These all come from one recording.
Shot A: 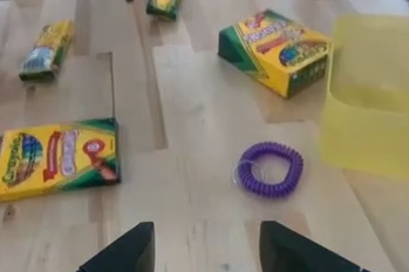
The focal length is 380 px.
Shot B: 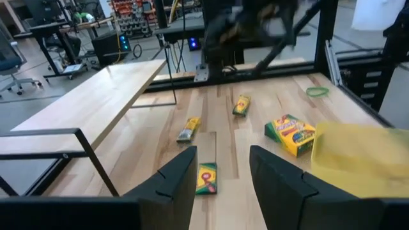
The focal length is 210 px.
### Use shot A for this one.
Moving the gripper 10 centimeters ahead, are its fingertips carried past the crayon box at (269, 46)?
No.

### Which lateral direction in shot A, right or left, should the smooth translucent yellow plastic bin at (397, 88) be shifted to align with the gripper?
Left.

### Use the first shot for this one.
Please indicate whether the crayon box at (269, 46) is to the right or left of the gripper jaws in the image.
Right.

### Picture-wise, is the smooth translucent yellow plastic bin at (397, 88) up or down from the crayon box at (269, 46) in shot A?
Down.

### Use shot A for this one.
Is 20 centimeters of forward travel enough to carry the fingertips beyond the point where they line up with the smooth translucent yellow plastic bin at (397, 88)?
No.

